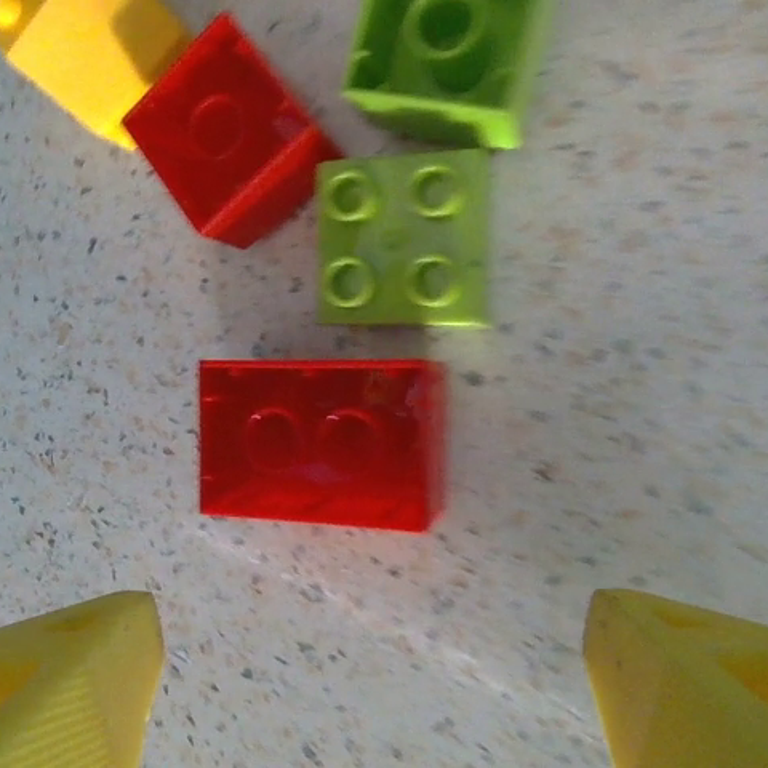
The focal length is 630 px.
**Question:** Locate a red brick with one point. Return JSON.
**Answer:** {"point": [320, 444]}

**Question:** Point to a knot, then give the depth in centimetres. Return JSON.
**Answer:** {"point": null, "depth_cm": null}

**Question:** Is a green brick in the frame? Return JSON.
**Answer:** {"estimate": true}

